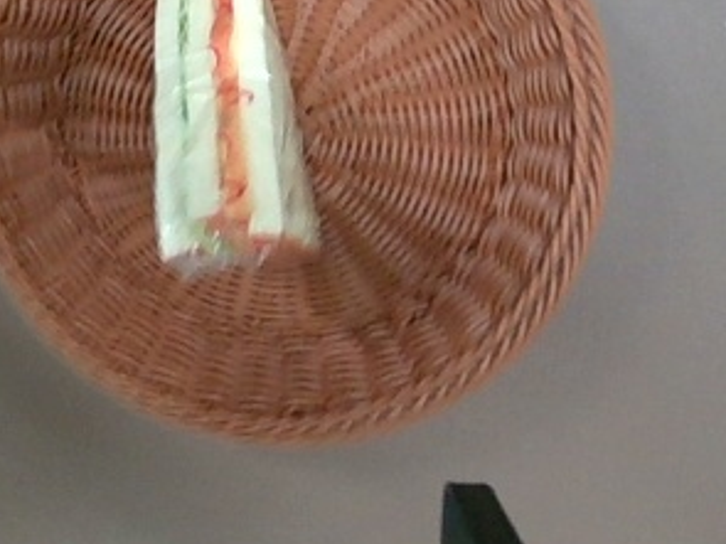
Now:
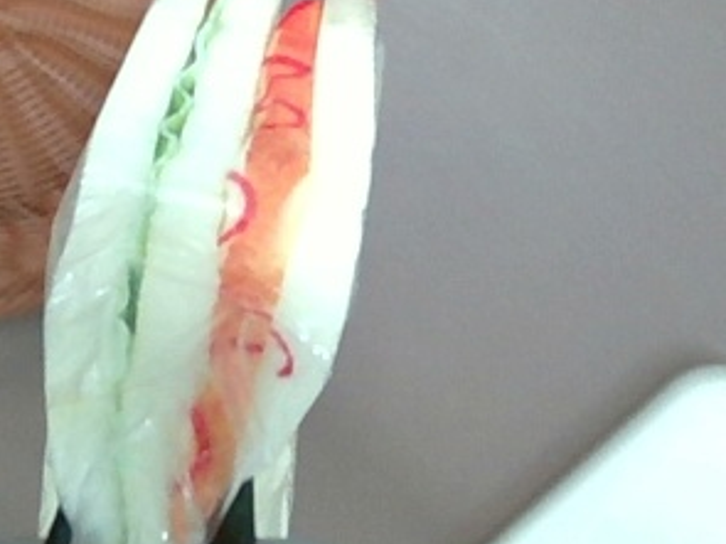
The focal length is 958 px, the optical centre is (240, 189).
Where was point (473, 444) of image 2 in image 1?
out of view
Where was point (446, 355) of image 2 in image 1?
out of view
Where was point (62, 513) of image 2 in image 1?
on the gripper
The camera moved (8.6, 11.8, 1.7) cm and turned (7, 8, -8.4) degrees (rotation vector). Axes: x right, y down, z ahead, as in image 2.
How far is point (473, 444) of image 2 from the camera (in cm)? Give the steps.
In image 1: out of view, so can't triangulate
Estimated depth ≈ 47.5 cm
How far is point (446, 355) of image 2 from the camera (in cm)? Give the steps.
In image 1: out of view, so can't triangulate
Estimated depth ≈ 47.0 cm
